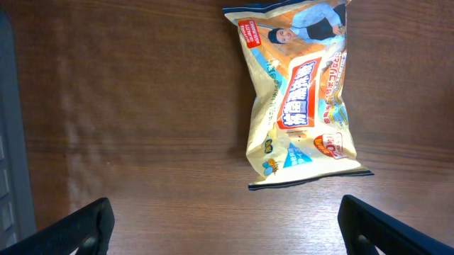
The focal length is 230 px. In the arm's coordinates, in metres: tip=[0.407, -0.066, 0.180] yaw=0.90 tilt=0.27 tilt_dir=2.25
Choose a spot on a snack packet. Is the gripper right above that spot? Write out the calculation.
Snack packet: at (292, 31)
Going straight down, the gripper lands at: (217, 125)
Error right in the image ≈ 0.072 m
Error up in the image ≈ 0.102 m
Image right, in the arm's axes = (cos(yaw), sin(yaw)) = (cos(0.90), sin(0.90)) = (0.622, 0.783)
Image up, in the arm's axes = (-sin(yaw), cos(yaw)) = (-0.783, 0.622)
Move = error right × image right + error up × image up = 0.072 × (0.622, 0.783) + 0.102 × (-0.783, 0.622) = (-0.035, 0.120) m
Target = tip + move = (0.407, -0.066) + (-0.035, 0.120) = (0.372, 0.054) m
Length of the move = √((-0.035)² + 0.120²) = 0.125 m
Lined up (within 0.02 m)? 0.125 ≥ 0.02, so no
